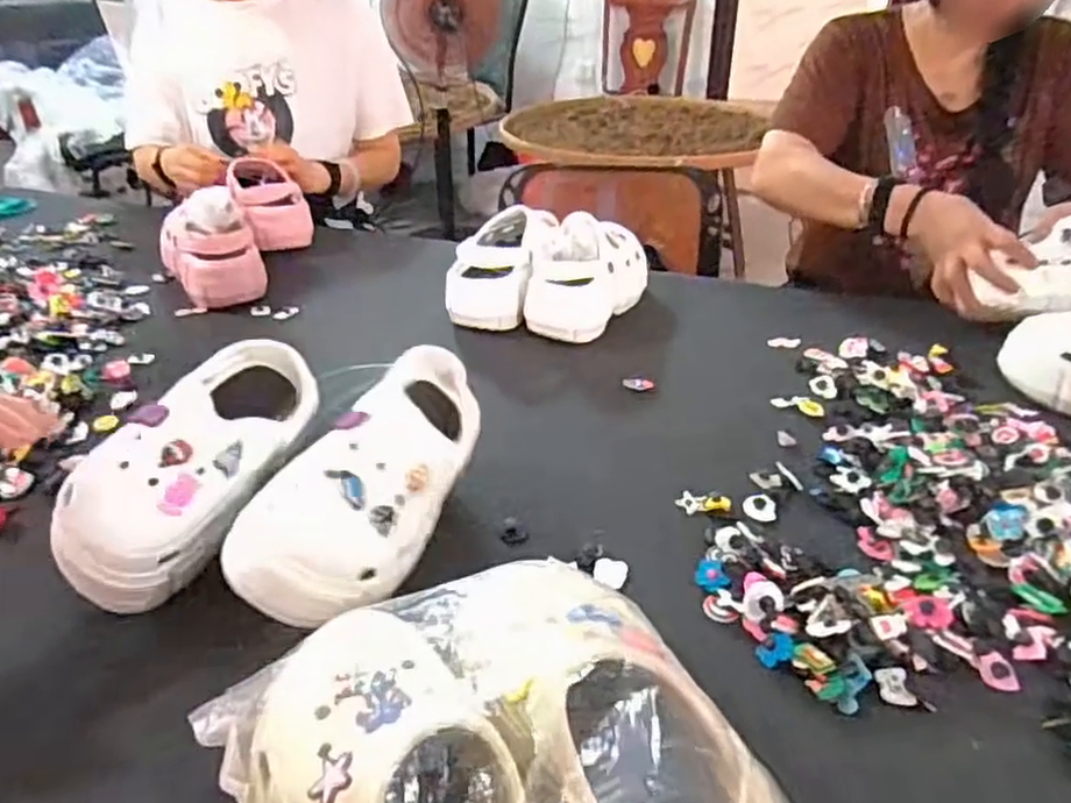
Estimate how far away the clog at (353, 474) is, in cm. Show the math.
Edge pixels: (239, 597), (466, 370)
Actual size ≈ 23.9 cm
Size in pixels = √((466 − 239)² + (597 − 370)²) = 321 px
Focal length ≈ 790 px
Depth = focal length × actual size ÷ size in pixels = 790 × 23.9 ÷ 321 = 58.8 cm
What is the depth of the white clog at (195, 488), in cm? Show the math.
Edge pixels: (70, 585), (302, 355)
Actual size ≈ 24.8 cm
Size in pixels = √((302 − 70)² + (585 − 355)²) = 327 px
Depth = focal length × actual size ÷ size in pixels = 790 × 24.8 ÷ 327 = 59.9 cm
